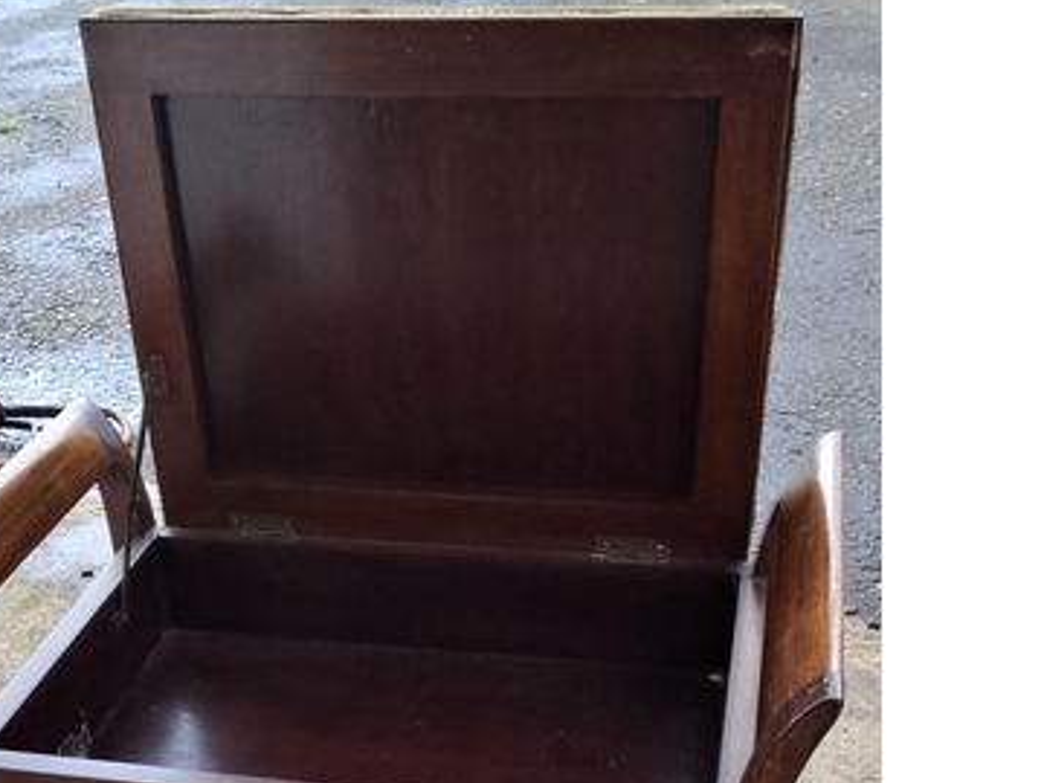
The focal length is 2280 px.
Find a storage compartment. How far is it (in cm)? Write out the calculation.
Position in the image: (404, 674)
Edges: (62, 662), (723, 685)
Apparent size = sqrt((723 - 62)**2 + (685 - 662)**2) = 661 px
Real size ~ 49.9 cm
Distance = focal length * real size / apparent size = 2280 * 49.9 / 661 = 172.1 cm
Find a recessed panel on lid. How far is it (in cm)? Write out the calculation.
Position in the image: (445, 285)
Edges: (184, 268), (700, 308)
Apparent size = sqrt((700 - 184)**2 + (308 - 268)**2) = 518 px
Real size ~ 37.1 cm
Distance = focal length * real size / apparent size = 2280 * 37.1 / 518 = 163.3 cm
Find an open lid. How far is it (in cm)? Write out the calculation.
Position in the image: (453, 265)
Edges: (117, 224), (772, 305)
Apparent size = sqrt((772 - 117)**2 + (305 - 224)**2) = 660 px
Real size ~ 46.9 cm
Distance = focal length * real size / apparent size = 2280 * 46.9 / 660 = 162.0 cm
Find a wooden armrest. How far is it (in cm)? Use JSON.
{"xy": [787, 645], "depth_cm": 141.6}
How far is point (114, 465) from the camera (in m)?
1.716
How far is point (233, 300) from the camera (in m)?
1.675
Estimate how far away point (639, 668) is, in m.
1.728
